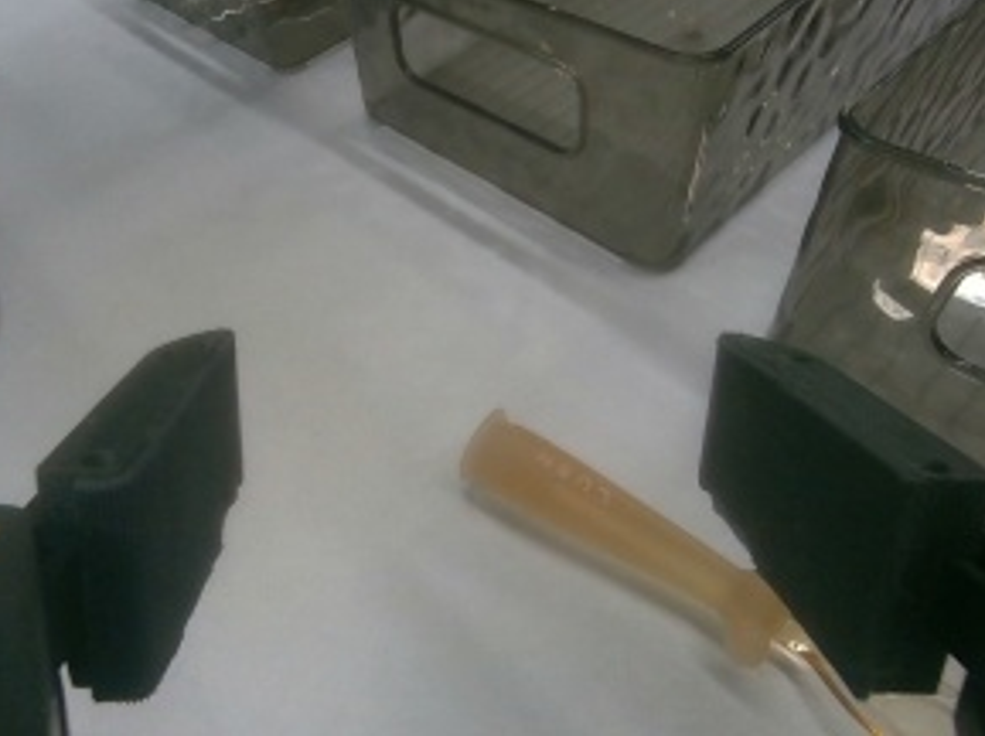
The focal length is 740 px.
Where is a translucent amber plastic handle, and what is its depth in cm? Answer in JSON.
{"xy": [611, 523], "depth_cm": 17.4}
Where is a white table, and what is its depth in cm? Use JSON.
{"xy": [247, 209], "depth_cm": 28.3}
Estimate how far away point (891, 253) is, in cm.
16.3
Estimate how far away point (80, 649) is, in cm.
6.7
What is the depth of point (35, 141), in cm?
33.1
